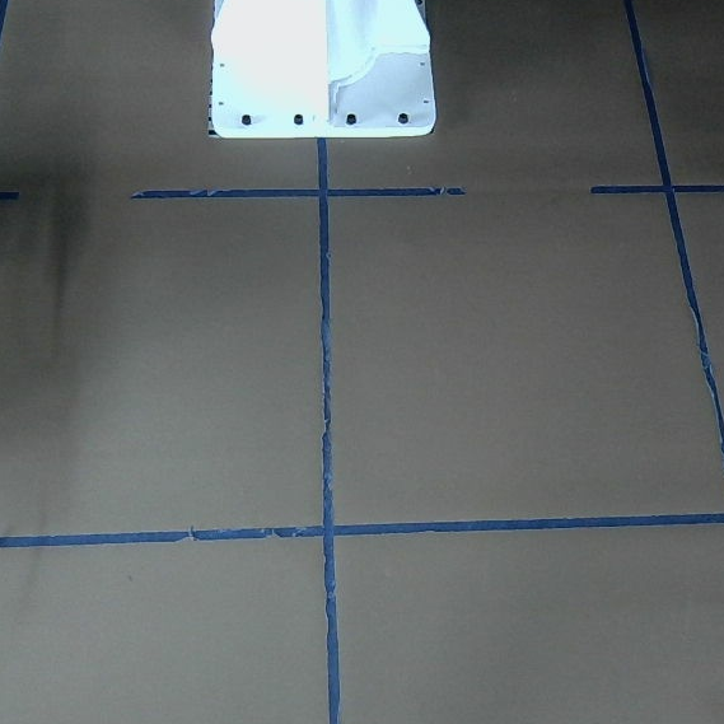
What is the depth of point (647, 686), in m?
0.79
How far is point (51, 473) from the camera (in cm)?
84.5
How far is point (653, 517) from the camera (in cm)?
85.4
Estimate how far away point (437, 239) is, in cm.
97.4
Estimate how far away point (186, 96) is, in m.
1.04
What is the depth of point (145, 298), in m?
0.93
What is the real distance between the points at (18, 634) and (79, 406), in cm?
22.7
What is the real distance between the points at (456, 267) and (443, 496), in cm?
26.8
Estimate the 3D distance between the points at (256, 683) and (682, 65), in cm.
89.7
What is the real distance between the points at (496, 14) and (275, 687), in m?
0.87
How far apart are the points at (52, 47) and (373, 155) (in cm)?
41.9
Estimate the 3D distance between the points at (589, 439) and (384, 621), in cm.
27.6
